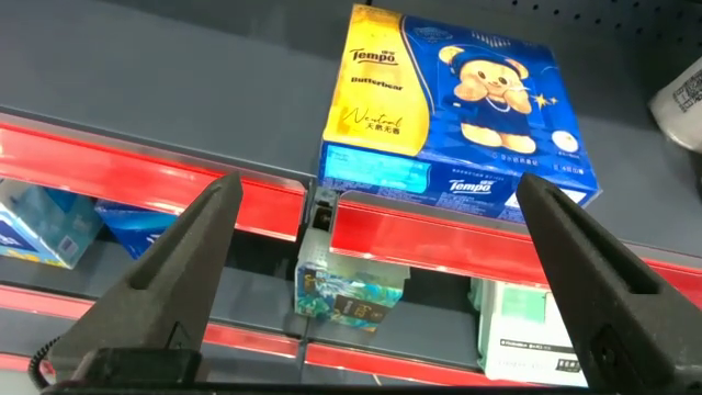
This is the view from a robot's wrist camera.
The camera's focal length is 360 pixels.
estimated depth of point (310, 311)	561 mm
the blue tissue box located at (450, 110) distance from viewpoint	215 mm
depth of point (353, 158)	198 mm
measured depth of point (502, 85)	240 mm
